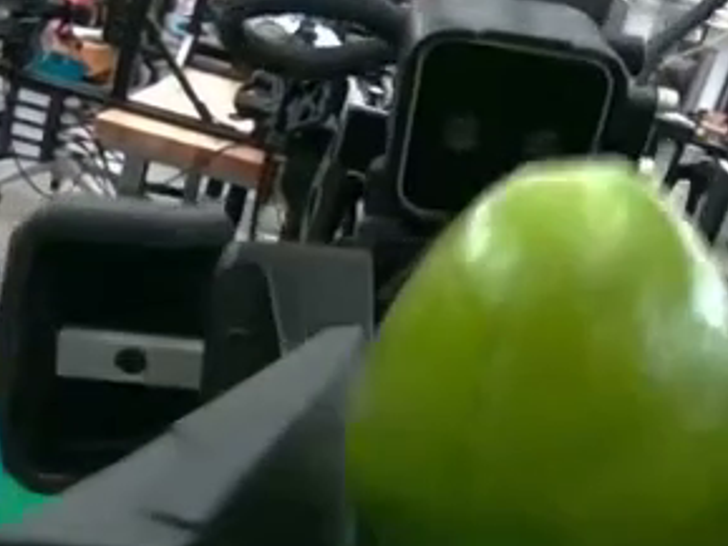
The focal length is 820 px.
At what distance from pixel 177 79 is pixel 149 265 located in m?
2.515

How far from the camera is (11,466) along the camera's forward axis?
171mm

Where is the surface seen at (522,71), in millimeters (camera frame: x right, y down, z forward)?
(36, -45, 178)

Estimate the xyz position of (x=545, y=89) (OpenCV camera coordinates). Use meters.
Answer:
(0.041, -0.042, 0.180)

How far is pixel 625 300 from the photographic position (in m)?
0.076

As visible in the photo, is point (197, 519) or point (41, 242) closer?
point (197, 519)

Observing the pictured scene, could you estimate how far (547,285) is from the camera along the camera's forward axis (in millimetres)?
77

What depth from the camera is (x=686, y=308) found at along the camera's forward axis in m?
0.078

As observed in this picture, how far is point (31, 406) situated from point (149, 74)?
95.78 inches

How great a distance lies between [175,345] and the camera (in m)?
0.172

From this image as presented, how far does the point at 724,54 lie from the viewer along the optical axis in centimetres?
504.3

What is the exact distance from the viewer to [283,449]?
0.081 meters

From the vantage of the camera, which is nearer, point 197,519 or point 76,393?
point 197,519

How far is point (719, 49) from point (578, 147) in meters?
5.614

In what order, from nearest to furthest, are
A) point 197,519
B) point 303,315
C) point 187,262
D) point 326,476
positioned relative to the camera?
1. point 197,519
2. point 326,476
3. point 303,315
4. point 187,262

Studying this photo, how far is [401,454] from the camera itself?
0.266ft

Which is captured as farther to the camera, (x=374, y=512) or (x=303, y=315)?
(x=303, y=315)

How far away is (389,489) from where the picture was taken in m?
0.082

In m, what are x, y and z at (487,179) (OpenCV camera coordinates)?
(0.030, -0.022, 0.191)

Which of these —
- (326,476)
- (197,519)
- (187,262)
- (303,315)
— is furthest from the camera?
(187,262)

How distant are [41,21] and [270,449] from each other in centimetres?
231.4

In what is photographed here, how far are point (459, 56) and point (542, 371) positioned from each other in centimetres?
11.5
